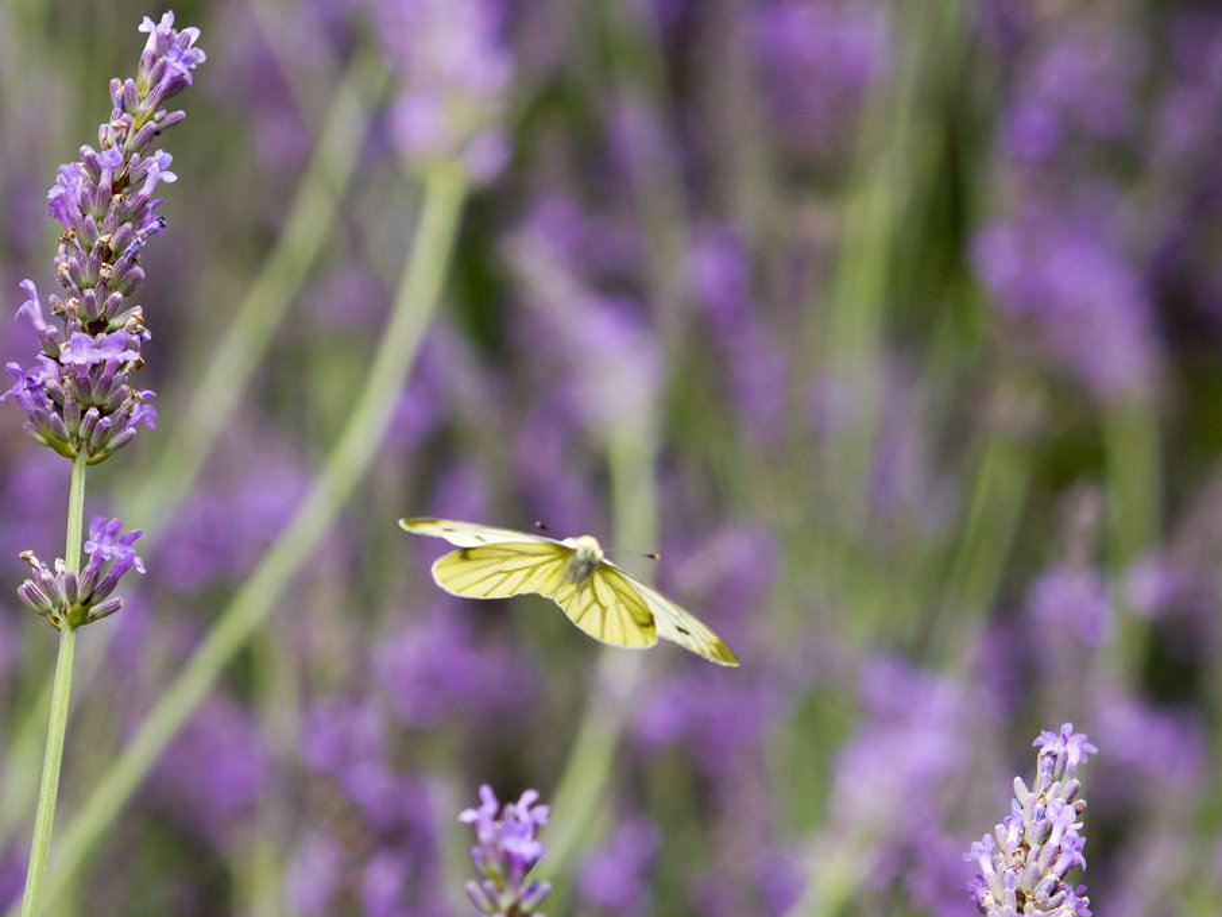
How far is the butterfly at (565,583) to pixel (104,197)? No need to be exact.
Approximately 3 inches.
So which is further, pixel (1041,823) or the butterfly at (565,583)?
That's the butterfly at (565,583).
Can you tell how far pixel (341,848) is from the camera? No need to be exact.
16 inches.
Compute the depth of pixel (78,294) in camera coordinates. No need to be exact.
About 10 inches.
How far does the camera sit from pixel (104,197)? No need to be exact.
Around 10 inches.
